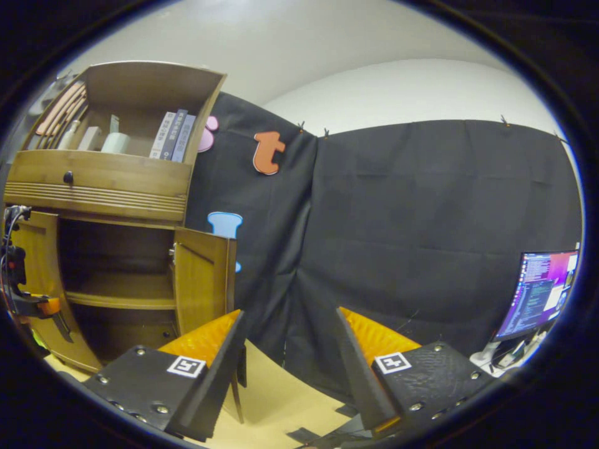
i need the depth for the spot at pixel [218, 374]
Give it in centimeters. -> around 6.2 cm
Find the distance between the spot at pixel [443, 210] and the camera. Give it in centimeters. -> around 65.5 cm
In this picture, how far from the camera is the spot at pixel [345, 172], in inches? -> around 41.4 in
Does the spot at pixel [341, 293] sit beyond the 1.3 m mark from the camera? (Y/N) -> N
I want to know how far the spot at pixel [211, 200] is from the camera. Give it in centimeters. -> around 88.5 cm
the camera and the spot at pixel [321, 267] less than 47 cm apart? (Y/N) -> N
